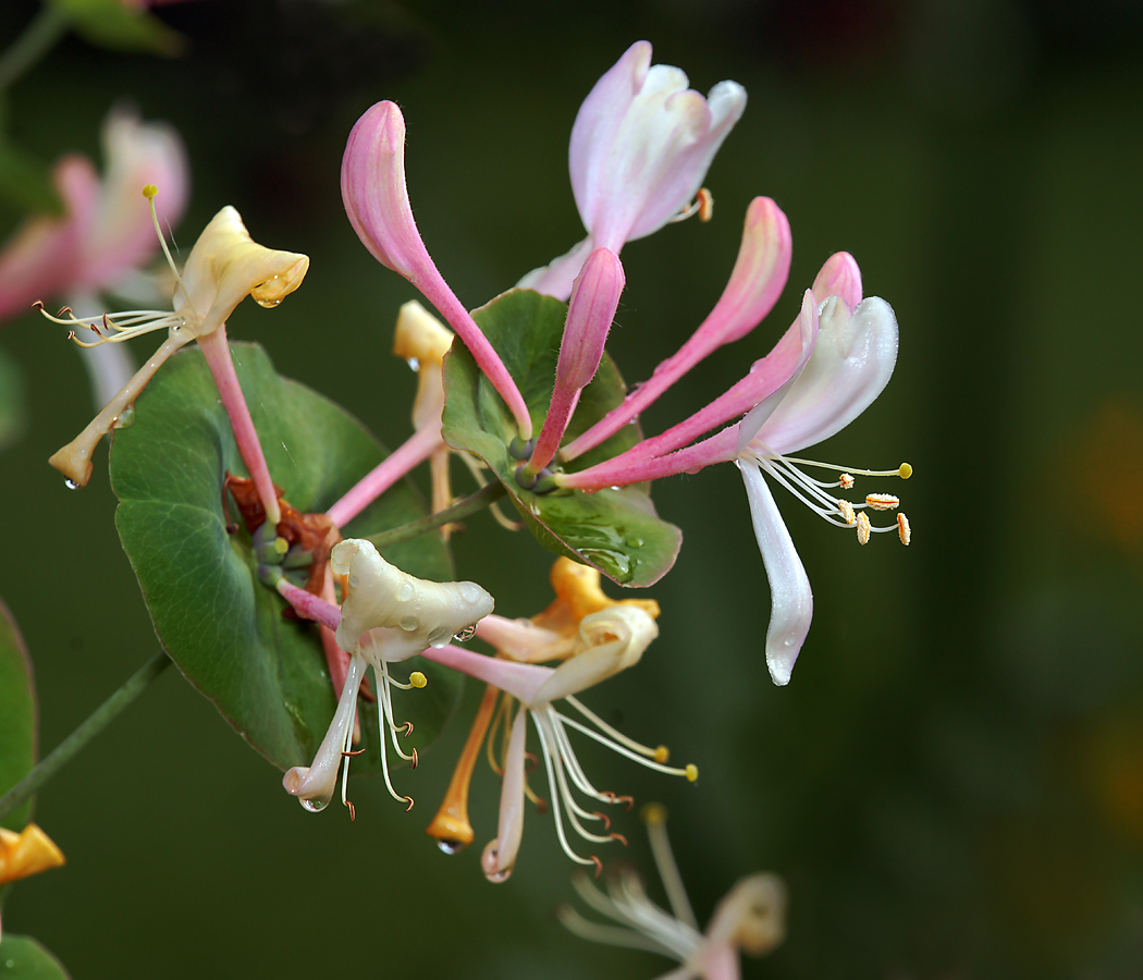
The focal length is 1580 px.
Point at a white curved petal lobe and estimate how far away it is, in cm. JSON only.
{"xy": [779, 576], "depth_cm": 15.9}
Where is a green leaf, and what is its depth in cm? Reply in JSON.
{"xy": [224, 564], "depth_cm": 17.5}
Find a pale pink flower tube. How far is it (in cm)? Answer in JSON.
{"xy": [404, 236], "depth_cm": 16.8}
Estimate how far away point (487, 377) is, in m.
0.179
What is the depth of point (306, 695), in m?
0.177
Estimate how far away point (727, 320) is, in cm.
18.3
